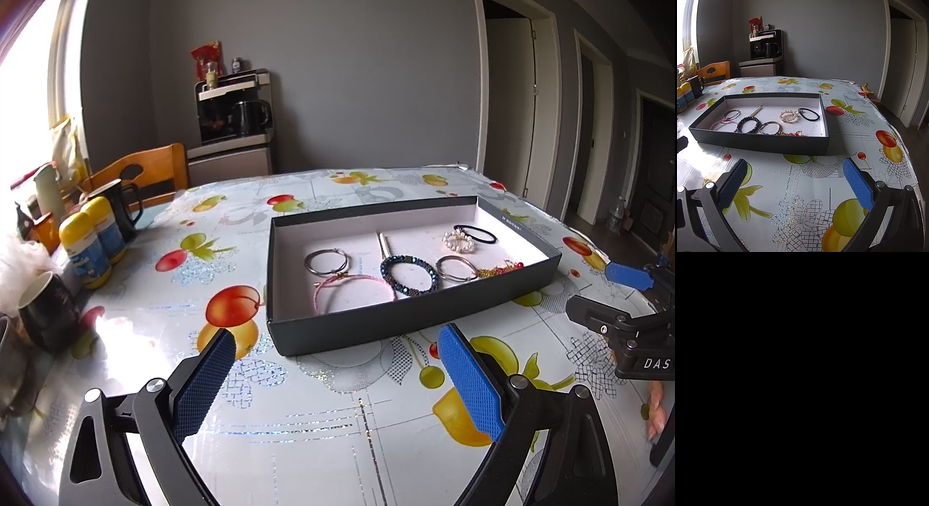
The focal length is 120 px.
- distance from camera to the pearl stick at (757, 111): 30cm.
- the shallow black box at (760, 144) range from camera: 18cm.
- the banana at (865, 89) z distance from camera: 104cm.
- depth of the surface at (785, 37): 110cm.
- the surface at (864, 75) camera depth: 126cm.
